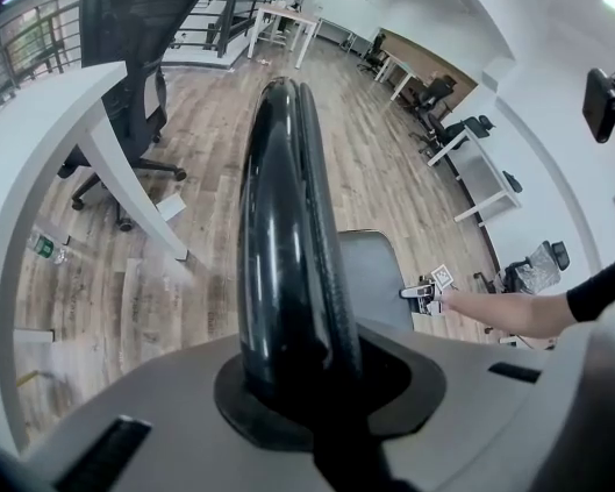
As far as I can tell, the surface at 483,184 is 1.93 m from the camera.
The surface at 483,184 and the surface at 401,141 sit about 1.61 m from each other.
The depth of the surface at 223,186 is 0.93 m.
Relative to the camera, the surface at 448,158 sits at a depth of 2.43 m.
Looking at the surface at 371,95 and the surface at 309,75, the camera sits closer to the surface at 309,75.
The surface at 376,185 and the surface at 309,75 sit about 2.11 m from each other.
